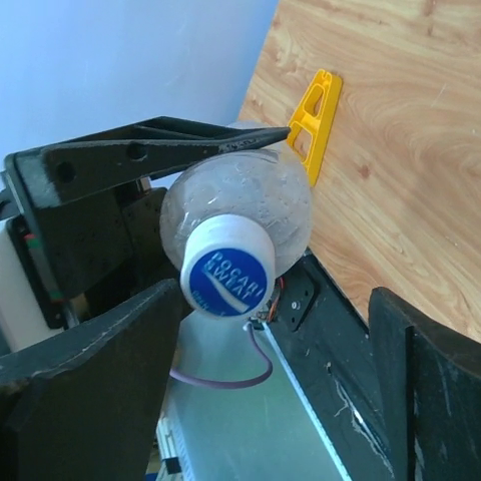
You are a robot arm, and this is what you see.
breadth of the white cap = 0.028 m
